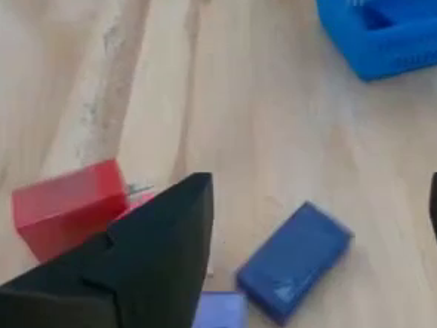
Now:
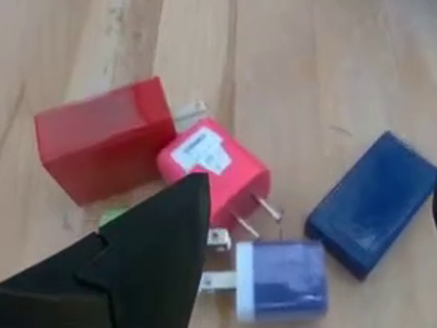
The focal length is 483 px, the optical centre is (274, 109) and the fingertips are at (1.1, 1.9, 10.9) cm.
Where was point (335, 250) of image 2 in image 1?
[257, 299]
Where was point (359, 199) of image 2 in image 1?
[280, 257]
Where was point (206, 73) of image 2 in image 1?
[163, 155]
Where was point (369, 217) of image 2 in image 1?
[287, 272]
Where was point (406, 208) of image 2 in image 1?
[318, 263]
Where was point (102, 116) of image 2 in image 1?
[69, 190]
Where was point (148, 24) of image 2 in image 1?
[117, 115]
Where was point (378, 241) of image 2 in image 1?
[293, 292]
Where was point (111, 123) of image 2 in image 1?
[75, 196]
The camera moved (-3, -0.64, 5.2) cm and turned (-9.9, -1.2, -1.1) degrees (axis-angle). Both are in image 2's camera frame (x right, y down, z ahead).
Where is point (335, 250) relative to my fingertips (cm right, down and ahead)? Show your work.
In image 1: (257, 299)
Lens distortion: small
Without the rotation = (257, 299) rotated by (9.9, 1.2, 1.1) degrees = (265, 208)
Parallax in x = 265 - 335 = -70 px
Pixels from centre = 265 - 274 = -9 px
Depth = (focal length * move right - pixels from centre * move ahead) / parallax = (483 * (-3) - (-9) * 5.2) / (-70) = (-1449 - (-46.8)) / (-70) = -1402.2 / (-70) = 20.0 cm
Right of the camera = (x - centre x) * depth / focal length = (335 - 274) * 20.0 / 483 = 2.5 cm
Down from the camera = (y - centre y) * depth / focal length = (250 - 109) * 20.0 / 483 = 5.8 cm
Offset = (right, down, depth) - fingertips = (2.5, 5.8, 20.0) - (1.1, 1.9, 10.9) = (1.4, 3.9, 9.1) cm
Between the fingers? no
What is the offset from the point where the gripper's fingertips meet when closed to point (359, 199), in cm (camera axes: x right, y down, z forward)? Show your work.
In image 1: (280, 257)
Lens distortion: small
Without the rotation = (280, 257) rotated by (9.9, 1.2, 1.1) degrees = (288, 170)
Parallax in x = 288 - 359 = -71 px
Pixels from centre = 288 - 274 = 14 px
Depth = (focal length * move right - pixels from centre * move ahead) / parallax = (483 * (-3) - 14 * 5.2) / (-71) = (-1449 - 72.8) / (-71) = -1521.8 / (-71) = 21.4 cm
Right of the camera = (x - centre x) * depth / focal length = (359 - 274) * 21.4 / 483 = 3.8 cm
Down from the camera = (y - centre y) * depth / focal length = (199 - 109) * 21.4 / 483 = 4.0 cm
Offset = (right, down, depth) - fingertips = (3.8, 4.0, 21.4) - (1.1, 1.9, 10.9) = (2.7, 2.1, 10.5) cm
Between the fingers? no
